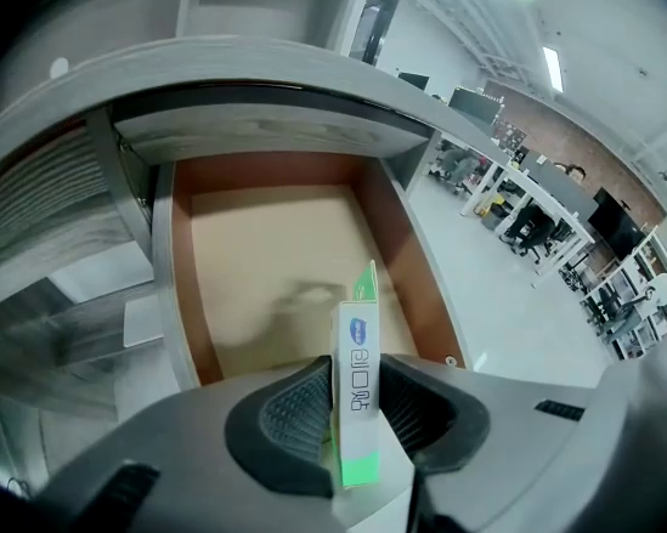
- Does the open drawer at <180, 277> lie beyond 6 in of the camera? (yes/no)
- no
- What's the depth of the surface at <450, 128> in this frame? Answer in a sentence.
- The surface at <450, 128> has a depth from the camera of 3.0 in.
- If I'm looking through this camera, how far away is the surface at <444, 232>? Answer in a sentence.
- Measured from the camera, the surface at <444, 232> is 55.7 in away.
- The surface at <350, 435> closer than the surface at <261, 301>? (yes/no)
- yes
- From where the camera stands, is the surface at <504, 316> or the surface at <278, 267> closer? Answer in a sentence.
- Of the surface at <504, 316> and the surface at <278, 267>, nearest the camera position is the surface at <278, 267>.
